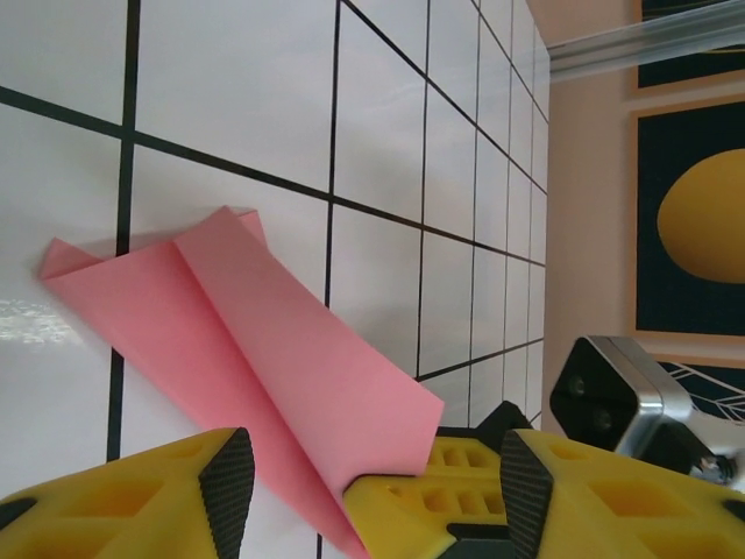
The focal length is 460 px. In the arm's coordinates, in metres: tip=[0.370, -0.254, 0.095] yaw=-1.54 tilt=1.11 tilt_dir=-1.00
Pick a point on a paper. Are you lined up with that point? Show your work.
Paper: pixel (200, 308)
Spot straight below the gripper: (132, 398)
Gap right in the picture ≈ 0.023 m
Gap up in the picture ≈ 0.026 m
Picture right, in the arm's axes = (cos(yaw), sin(yaw)) = (cos(-1.54), sin(-1.54)) = (0.031, -1.000)
Picture up, in the arm's axes = (-sin(yaw), cos(yaw)) = (1.000, 0.031)
Move = gap right * picture right + gap up * picture up = 0.023 * (0.031, -1.000) + 0.026 * (1.000, 0.031) = (0.027, -0.022) m
Goal = tip + move = (0.370, -0.254) + (0.027, -0.022) = (0.397, -0.276) m
Length of the move = sqrt(0.027^2 + (-0.022)^2) = 0.035 m
Lined up (within 0.02 m)? 0.035 >= 0.02, so no
